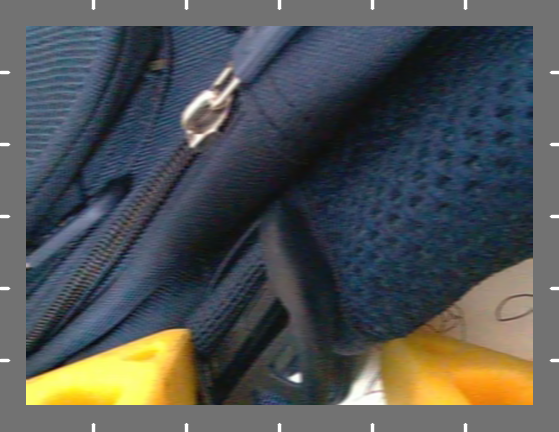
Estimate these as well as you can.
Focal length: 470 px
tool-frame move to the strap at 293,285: 0 millimeters right, then 28 millimeters up, then 15 millimeters back
